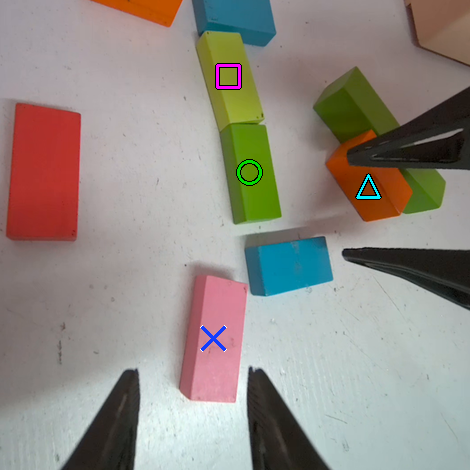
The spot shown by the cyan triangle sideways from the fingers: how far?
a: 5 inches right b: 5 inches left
a
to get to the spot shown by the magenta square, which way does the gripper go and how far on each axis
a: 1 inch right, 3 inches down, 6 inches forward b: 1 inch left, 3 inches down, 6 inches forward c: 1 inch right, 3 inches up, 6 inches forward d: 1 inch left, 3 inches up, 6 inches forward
c
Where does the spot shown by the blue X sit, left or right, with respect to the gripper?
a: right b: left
a
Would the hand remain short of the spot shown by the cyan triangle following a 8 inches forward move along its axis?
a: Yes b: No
b
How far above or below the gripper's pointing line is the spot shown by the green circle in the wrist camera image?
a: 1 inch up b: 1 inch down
a
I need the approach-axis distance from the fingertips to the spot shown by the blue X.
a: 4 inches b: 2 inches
b
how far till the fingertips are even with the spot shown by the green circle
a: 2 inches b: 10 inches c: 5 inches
c
